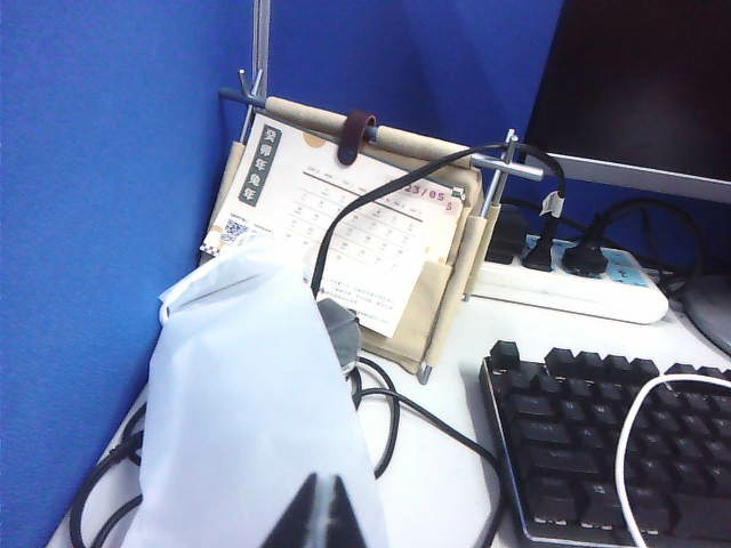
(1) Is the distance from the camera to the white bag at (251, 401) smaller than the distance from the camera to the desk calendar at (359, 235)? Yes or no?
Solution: yes
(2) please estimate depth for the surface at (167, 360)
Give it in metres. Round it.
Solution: I'd estimate 0.27 metres.
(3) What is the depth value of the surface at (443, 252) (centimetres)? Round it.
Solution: Around 36 centimetres.
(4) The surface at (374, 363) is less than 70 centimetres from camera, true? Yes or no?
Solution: yes
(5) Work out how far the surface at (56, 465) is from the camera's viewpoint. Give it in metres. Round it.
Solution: Roughly 0.23 metres.
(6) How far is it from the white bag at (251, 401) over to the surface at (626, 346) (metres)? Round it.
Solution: About 0.33 metres, straight-line.
